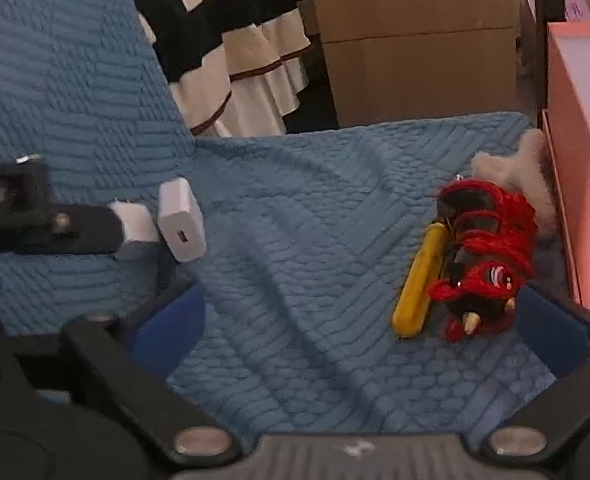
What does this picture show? A gripper is above a blue quilted cloth holding a red and black item, a yellow stick-like object, a fuzzy beige item and two small white blocks, with a cardboard box and striped fabric behind.
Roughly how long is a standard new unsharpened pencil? A standard new pencil is about 19 centimetres long.
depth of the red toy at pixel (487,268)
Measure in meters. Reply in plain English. It's roughly 0.301 m from the lens.
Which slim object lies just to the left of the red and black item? A yellow stick-like object lies just to its left.
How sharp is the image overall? The image is somewhat soft, with the gripper parts in the foreground looking blurry.
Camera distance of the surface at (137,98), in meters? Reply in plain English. Close to 0.510 m.
